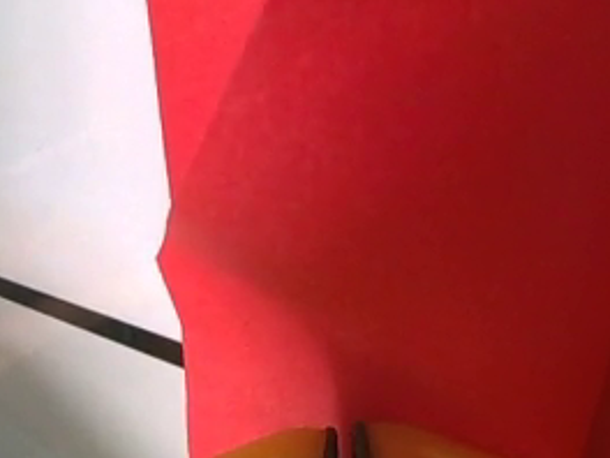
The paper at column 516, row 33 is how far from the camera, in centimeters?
6.9 cm
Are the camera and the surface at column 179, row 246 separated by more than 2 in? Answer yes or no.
yes
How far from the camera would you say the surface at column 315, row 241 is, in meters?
0.090 m
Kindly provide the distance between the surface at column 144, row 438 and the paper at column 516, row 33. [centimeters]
9.3 cm
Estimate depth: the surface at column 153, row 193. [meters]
0.117 m
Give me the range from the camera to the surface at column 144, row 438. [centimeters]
14.0 cm
